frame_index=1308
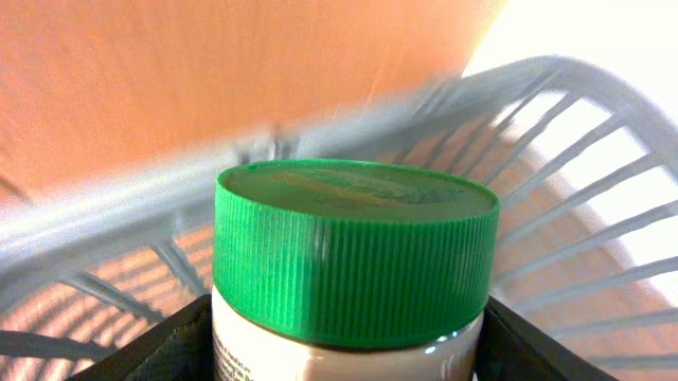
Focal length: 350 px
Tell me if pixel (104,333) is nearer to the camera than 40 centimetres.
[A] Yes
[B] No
[A] Yes
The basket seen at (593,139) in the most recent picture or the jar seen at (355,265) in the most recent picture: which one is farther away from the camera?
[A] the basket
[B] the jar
[A] the basket
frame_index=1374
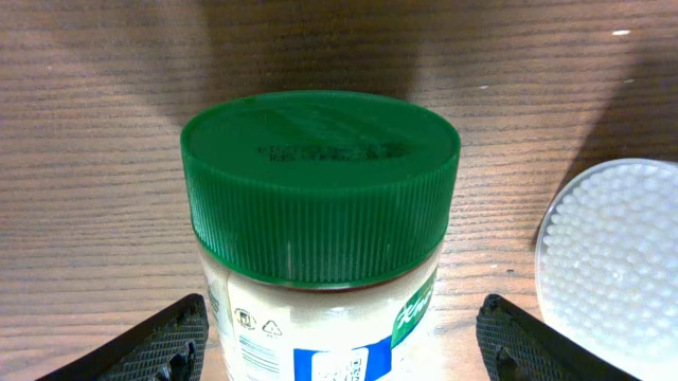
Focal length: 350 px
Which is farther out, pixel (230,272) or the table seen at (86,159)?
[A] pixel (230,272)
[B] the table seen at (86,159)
[B] the table seen at (86,159)
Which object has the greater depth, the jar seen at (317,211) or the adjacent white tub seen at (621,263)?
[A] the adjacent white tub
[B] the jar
[A] the adjacent white tub
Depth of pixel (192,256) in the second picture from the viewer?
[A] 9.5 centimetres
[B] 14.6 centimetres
[B] 14.6 centimetres
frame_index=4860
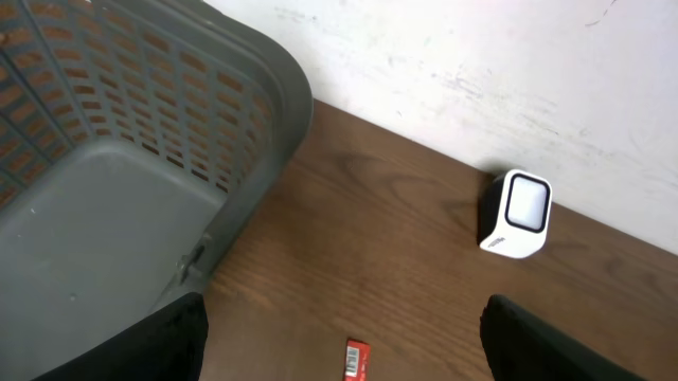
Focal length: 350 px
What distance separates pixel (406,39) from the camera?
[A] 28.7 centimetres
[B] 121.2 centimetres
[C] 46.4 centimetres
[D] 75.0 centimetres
[C] 46.4 centimetres
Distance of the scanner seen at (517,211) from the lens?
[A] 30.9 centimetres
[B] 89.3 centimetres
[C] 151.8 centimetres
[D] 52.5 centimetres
[D] 52.5 centimetres
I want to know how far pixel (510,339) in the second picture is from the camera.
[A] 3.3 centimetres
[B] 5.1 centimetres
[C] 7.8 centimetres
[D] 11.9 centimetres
[C] 7.8 centimetres
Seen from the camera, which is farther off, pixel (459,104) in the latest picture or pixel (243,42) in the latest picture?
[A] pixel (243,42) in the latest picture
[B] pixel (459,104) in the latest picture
[B] pixel (459,104) in the latest picture
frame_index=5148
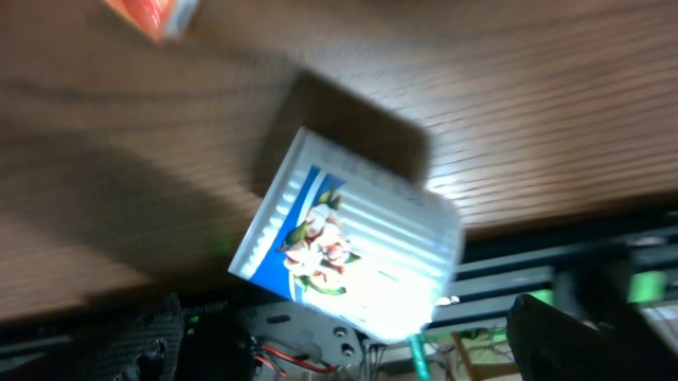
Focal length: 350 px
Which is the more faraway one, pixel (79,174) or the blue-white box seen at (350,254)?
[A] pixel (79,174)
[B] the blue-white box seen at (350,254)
[A] pixel (79,174)
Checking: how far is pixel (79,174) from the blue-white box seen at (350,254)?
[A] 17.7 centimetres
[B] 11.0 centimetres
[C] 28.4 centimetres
[A] 17.7 centimetres
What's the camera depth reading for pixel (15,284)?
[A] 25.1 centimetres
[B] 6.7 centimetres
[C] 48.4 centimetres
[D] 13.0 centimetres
[A] 25.1 centimetres
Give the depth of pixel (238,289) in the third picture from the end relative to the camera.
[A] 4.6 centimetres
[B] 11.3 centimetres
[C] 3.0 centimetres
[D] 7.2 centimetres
[D] 7.2 centimetres
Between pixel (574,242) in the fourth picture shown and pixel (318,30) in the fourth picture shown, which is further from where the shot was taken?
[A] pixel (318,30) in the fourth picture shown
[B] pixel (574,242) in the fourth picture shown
[B] pixel (574,242) in the fourth picture shown
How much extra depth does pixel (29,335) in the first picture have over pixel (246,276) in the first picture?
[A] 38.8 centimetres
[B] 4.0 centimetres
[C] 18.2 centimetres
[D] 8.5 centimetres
[D] 8.5 centimetres
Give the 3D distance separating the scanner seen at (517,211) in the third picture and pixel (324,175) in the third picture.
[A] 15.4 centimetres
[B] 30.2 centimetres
[B] 30.2 centimetres
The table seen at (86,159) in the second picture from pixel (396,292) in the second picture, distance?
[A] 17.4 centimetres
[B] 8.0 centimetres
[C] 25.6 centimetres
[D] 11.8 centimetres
[D] 11.8 centimetres
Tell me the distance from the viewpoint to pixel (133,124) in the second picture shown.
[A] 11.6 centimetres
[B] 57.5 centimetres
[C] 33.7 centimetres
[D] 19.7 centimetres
[A] 11.6 centimetres
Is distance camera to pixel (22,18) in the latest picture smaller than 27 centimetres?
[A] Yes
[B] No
[A] Yes
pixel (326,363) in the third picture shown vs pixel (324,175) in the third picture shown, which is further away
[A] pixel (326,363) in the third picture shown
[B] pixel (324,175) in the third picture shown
[B] pixel (324,175) in the third picture shown
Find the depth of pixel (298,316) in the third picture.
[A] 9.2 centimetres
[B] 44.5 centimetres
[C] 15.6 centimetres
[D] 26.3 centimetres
[B] 44.5 centimetres
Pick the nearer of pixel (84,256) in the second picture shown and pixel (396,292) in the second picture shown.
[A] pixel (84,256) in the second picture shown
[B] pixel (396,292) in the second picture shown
[B] pixel (396,292) in the second picture shown
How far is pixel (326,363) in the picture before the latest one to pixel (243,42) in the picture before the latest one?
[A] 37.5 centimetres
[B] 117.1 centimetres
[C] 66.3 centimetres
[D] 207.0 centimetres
[A] 37.5 centimetres
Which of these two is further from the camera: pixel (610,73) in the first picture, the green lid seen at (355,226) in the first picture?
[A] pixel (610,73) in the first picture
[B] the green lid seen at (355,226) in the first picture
[A] pixel (610,73) in the first picture
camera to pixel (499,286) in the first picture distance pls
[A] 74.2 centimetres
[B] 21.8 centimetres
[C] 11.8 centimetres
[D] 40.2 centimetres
[D] 40.2 centimetres
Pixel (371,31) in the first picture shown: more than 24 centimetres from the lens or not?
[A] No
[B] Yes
[B] Yes
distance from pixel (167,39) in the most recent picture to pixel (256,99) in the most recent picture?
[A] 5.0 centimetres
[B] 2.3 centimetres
[A] 5.0 centimetres
